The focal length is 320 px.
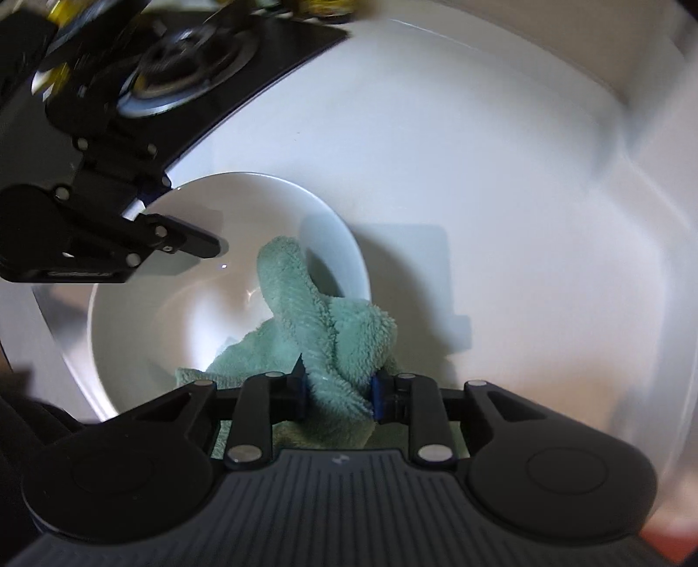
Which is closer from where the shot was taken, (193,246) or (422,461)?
(422,461)

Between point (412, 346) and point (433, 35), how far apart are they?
45.2cm

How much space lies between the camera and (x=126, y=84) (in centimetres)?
31.2

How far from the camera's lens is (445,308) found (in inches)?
9.04

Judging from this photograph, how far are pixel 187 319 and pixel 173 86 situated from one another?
296mm

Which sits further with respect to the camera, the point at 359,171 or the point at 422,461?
the point at 359,171

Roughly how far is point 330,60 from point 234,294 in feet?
1.044

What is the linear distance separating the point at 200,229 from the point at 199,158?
5.05 inches

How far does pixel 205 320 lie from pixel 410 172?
21.2 cm

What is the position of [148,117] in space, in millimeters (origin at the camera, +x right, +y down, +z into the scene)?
(-232, -212, 303)

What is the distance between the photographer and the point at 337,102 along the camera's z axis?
302 mm

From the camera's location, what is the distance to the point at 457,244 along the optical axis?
0.245 m

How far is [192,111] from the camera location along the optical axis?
301 mm

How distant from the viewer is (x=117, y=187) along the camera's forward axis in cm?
16.9

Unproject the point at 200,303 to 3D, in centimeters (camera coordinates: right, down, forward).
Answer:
(-10.0, 0.9, 22.0)

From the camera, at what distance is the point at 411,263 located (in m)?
0.241

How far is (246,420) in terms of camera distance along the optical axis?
0.229 feet

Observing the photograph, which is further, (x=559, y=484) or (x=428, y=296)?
(x=428, y=296)

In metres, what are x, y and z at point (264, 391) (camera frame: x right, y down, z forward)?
(-0.020, 0.028, 0.085)

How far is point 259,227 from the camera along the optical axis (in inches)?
7.73

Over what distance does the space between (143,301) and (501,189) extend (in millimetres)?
310

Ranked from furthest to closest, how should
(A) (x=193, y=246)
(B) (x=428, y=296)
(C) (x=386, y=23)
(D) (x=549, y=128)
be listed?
(C) (x=386, y=23) → (D) (x=549, y=128) → (B) (x=428, y=296) → (A) (x=193, y=246)

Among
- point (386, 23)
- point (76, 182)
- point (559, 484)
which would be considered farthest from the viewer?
point (386, 23)
